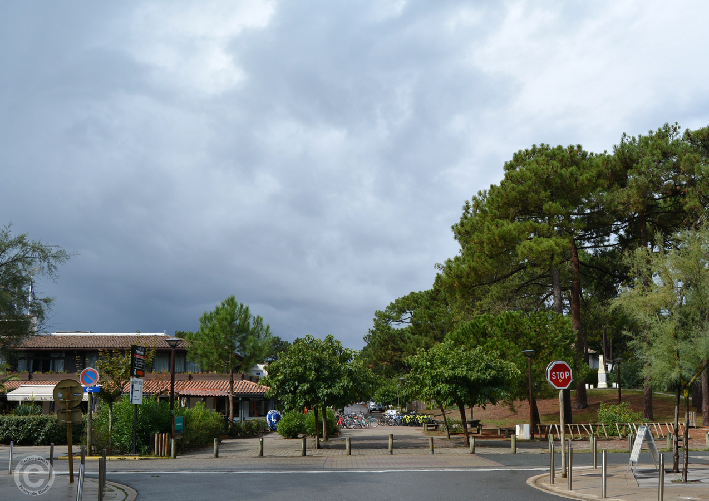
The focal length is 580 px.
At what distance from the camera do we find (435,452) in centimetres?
2288

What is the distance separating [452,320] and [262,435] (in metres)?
20.0

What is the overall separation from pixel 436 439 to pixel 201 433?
455 inches

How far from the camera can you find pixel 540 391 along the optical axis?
29.9 m

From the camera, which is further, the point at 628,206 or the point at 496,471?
the point at 628,206

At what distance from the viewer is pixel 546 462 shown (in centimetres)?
1884

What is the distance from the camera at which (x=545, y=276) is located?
123 feet

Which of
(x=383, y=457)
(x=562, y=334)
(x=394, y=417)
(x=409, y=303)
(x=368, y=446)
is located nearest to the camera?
(x=383, y=457)

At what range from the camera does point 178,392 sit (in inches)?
1583

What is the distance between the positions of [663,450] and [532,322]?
29.8 ft

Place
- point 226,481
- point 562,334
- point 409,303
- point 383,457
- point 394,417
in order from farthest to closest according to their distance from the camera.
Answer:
1. point 409,303
2. point 394,417
3. point 562,334
4. point 383,457
5. point 226,481

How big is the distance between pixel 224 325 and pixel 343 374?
1910cm

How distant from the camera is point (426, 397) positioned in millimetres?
25656

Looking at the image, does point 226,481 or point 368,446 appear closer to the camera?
point 226,481

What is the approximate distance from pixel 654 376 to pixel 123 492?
45.6ft

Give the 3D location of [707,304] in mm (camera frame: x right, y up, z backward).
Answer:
(9068, -1381, -15008)

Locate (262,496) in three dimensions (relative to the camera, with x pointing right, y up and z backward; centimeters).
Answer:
(-192, -511, -1213)

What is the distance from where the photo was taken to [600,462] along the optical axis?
1867 centimetres

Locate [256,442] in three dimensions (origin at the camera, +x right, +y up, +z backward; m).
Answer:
(-4.95, -9.74, -29.56)

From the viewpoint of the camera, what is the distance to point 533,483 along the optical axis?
46.1ft

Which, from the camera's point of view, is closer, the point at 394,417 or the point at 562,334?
the point at 562,334

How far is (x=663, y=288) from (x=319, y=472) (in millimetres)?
11147

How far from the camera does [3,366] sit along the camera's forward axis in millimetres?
28312
